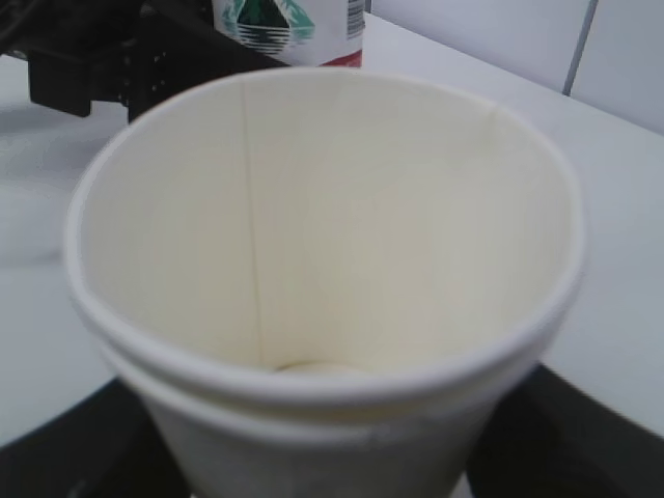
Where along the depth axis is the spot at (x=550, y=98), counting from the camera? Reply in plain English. The distance from the camera to the spot at (x=550, y=98) comes out to 43.8 cm.
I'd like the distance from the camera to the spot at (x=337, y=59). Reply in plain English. In this image, the depth of the spot at (x=337, y=59) is roughly 21.3 cm.
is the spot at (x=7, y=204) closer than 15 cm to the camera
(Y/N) N
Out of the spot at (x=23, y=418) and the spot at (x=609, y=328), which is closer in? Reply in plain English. Comparing how far the spot at (x=23, y=418) and the spot at (x=609, y=328) are from the camera, the nearer is the spot at (x=23, y=418).
